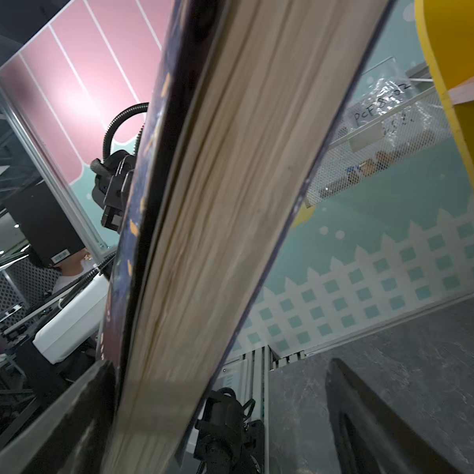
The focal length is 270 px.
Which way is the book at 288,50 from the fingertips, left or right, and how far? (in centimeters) Roughly 1.5 cm to the right for the book at 288,50.
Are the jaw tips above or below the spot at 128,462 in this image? In the image, the jaw tips are above the spot at 128,462.
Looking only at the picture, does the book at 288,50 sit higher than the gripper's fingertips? Yes.
